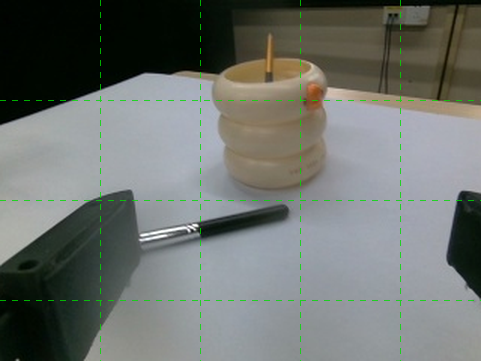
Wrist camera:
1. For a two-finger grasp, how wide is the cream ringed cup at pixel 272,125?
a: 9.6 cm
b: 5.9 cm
a
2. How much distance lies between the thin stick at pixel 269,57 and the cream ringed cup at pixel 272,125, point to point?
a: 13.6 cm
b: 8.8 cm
b
